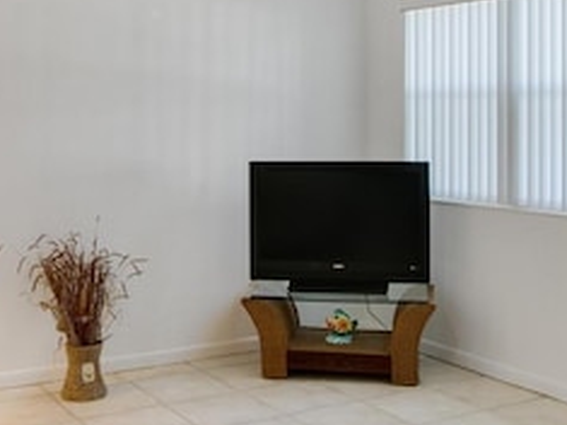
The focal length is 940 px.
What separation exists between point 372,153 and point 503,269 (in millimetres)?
1336

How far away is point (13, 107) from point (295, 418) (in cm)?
214

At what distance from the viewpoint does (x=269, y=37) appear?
568 cm

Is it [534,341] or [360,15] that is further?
[360,15]

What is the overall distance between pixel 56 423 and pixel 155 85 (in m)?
1.92

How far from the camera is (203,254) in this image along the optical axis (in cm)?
555

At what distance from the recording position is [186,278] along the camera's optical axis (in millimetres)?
5503

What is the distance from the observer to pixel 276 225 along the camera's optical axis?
5.28 m

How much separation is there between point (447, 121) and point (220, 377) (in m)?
1.94

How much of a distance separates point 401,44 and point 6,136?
242cm

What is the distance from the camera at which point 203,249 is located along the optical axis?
18.2 feet

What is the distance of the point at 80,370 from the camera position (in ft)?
15.7

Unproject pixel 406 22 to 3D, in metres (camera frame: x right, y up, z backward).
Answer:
(0.75, 1.16, -5.70)

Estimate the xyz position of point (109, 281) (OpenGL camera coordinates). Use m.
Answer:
(-0.96, -0.37, -5.24)

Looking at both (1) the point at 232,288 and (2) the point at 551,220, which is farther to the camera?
(1) the point at 232,288

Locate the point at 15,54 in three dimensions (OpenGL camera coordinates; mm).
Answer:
(-1402, 830, -4868)

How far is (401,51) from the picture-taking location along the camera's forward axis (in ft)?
18.9

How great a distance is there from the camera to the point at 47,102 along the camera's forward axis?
4.98m

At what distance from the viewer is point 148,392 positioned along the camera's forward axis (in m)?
4.94

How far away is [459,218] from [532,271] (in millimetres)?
590
